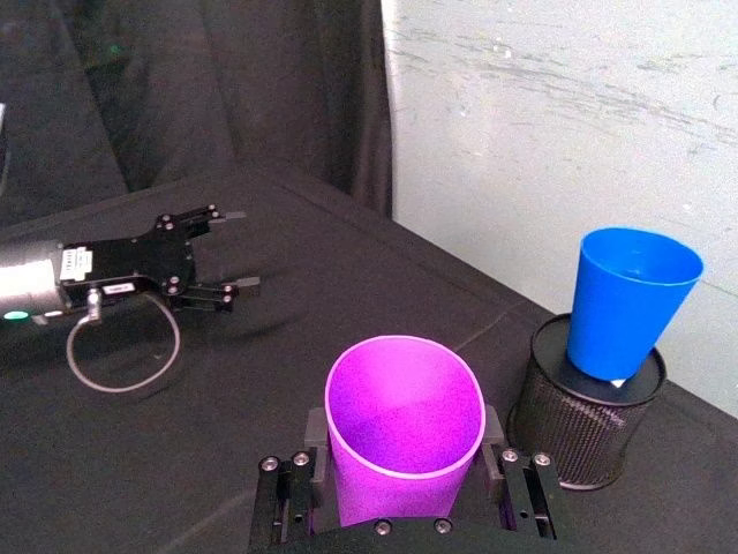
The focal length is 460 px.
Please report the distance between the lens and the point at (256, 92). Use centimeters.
About 80.1 cm from the camera.

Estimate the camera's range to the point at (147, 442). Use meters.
About 0.367 m.

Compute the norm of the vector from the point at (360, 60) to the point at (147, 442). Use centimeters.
Somewhere around 77.1 cm.

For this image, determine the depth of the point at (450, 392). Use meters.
About 0.164 m from the camera.

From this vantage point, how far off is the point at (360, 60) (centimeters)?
87.7 cm from the camera.

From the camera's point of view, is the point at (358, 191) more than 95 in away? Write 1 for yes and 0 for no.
0

